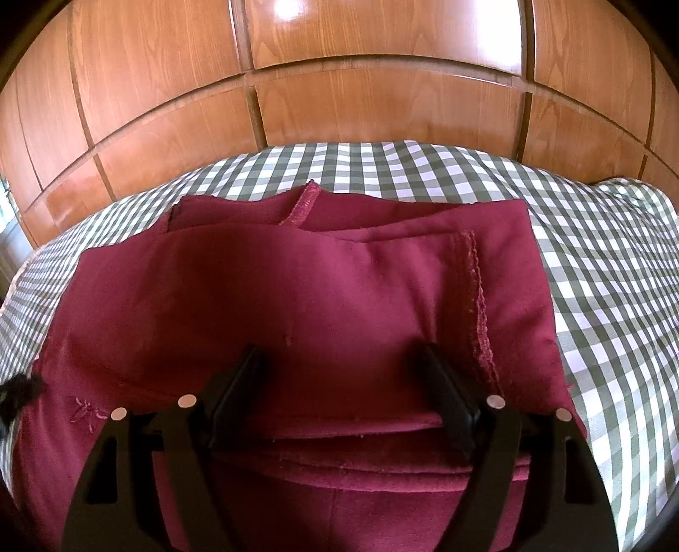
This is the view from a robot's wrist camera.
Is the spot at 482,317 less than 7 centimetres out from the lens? no
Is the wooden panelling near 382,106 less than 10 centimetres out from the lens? no
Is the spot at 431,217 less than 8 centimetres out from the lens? no
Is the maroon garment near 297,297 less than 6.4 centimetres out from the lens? no
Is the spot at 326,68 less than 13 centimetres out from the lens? no
